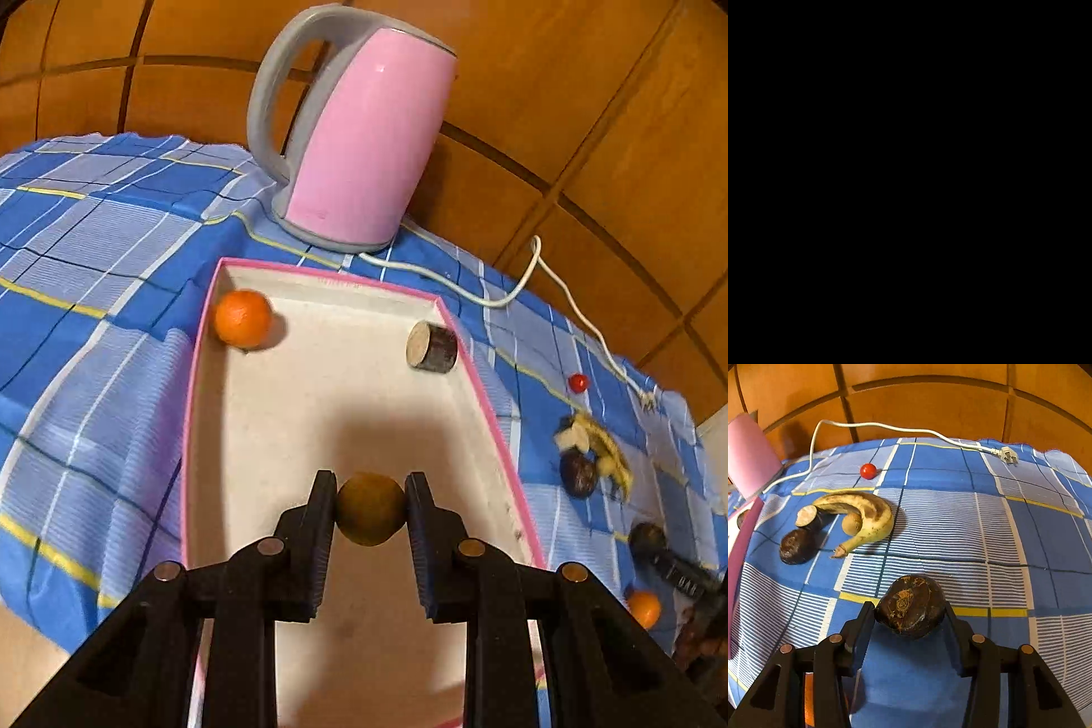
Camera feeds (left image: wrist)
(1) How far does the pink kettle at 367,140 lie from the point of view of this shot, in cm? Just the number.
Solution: 25.7
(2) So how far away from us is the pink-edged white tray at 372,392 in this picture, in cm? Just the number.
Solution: 23.6
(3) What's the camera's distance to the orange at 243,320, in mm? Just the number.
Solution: 197
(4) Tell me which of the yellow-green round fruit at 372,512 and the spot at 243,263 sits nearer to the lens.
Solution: yellow-green round fruit at 372,512
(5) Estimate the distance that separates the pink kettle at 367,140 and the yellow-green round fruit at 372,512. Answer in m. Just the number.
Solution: 0.289
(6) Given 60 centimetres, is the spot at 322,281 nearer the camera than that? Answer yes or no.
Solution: yes
